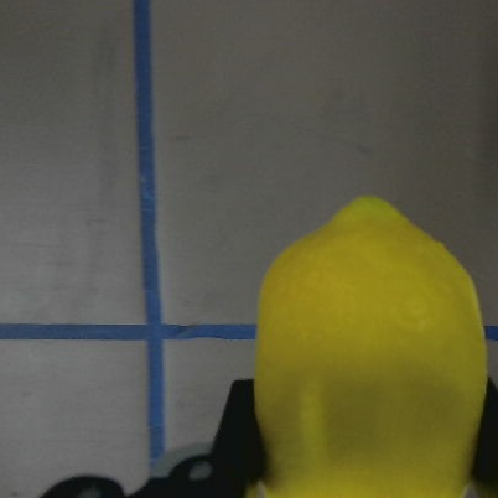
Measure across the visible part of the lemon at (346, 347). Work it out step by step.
Real span ≈ 5.0 cm
Edge pixels: (258, 347), (484, 347)
Span in the image = 484 - 258 = 226 px
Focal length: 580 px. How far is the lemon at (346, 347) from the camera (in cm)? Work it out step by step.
Distance from the camera = focal length · real span / span in the image = 580 · 5.0 / 226 = 12.8 cm
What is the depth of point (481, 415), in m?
0.134
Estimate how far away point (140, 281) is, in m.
0.353
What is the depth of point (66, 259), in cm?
35.1
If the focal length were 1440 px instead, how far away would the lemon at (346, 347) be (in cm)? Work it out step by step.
Distance from the camera = focal length · real span / span in the image = 1440 · 5.0 / 226 = 31.9 cm
